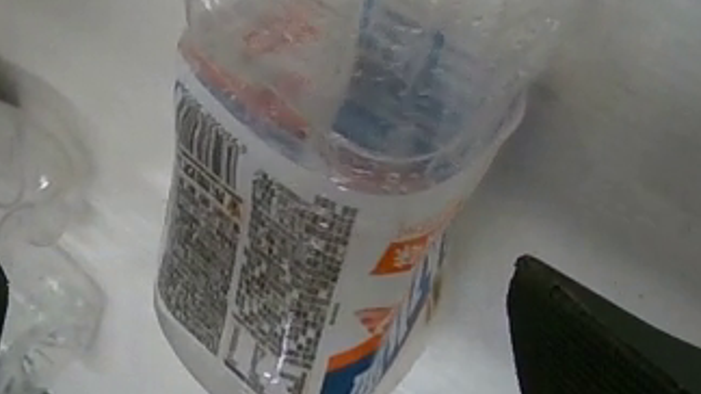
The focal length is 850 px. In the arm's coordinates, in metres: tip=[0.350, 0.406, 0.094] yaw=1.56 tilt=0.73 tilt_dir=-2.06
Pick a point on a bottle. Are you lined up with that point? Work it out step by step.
Bottle: at (321, 79)
Spot straight below the gripper: (298, 238)
Gap right in the image: about -0.002 m
Gap up in the image: about 0.028 m
Image right, in the arm's axes = (cos(yaw), sin(yaw)) = (cos(1.56), sin(1.56)) = (0.011, 1.000)
Image up, in the arm's axes = (-sin(yaw), cos(yaw)) = (-1.000, 0.011)
Move = gap right * image right + gap up * image up = -0.002 * (0.011, 1.000) + 0.028 * (-1.000, 0.011) = (-0.028, -0.002) m
New position = tip + move = (0.350, 0.406) + (-0.028, -0.002) = (0.322, 0.404) m
Distance to move = sqrt((-0.028)^2 + (-0.002)^2) = 0.028 m
Lined up (within 0.02 m)? 0.028 >= 0.02, so no
